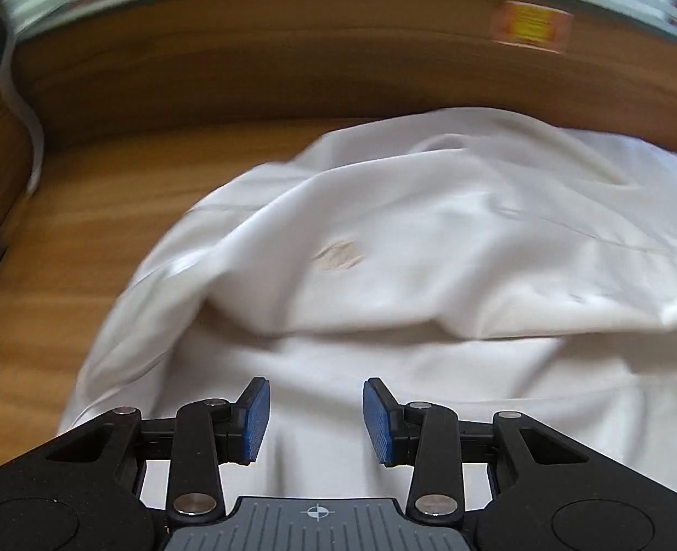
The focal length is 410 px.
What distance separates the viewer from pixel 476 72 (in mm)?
270

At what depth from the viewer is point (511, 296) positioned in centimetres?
18.0

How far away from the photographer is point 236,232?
17.3cm

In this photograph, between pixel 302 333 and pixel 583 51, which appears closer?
pixel 302 333

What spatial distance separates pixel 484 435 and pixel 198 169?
243mm

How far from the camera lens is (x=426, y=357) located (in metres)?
0.17

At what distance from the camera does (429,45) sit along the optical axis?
25.6cm

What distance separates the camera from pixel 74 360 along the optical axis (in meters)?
0.18

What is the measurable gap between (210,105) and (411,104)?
0.15 metres

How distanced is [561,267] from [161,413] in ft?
0.66

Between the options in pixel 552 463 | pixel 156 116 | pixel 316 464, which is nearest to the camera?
pixel 552 463

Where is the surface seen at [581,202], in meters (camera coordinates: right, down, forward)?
(0.148, -0.044, 0.215)

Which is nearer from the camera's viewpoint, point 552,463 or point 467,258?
point 552,463

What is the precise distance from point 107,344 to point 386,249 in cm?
13.4

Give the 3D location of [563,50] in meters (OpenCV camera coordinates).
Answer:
(0.176, -0.173, 0.248)

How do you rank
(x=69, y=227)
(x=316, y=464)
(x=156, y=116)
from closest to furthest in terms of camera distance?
(x=316, y=464) → (x=69, y=227) → (x=156, y=116)

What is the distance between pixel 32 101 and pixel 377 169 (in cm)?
29.4

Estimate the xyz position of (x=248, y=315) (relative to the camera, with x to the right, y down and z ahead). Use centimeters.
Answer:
(-3.9, 1.7, 17.3)

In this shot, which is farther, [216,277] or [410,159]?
[410,159]

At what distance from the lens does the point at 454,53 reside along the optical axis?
0.855 ft

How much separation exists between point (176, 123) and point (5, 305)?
188 mm

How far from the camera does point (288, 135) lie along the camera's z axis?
0.28m

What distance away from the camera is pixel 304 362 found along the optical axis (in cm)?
16.9
